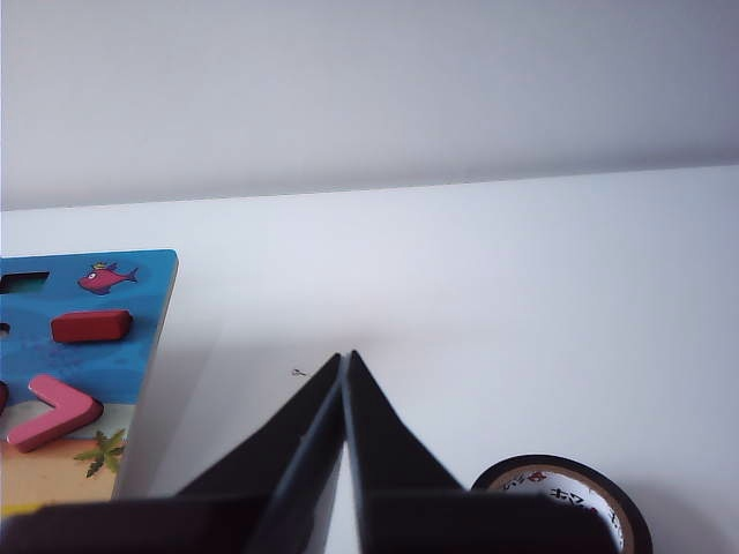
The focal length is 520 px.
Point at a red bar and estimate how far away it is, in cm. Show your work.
Location: (91, 327)
Endpoints: (90, 310), (92, 341)
Size in the image = √((92 - 90)² + (341 - 310)²) = 31 px
Real size ≈ 1.5 cm
Depth = focal length × real size / size in the image = 520 × 1.5 / 31 = 25.2 cm
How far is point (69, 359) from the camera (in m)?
0.25
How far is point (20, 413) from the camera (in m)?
0.23
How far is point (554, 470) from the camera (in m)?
0.20
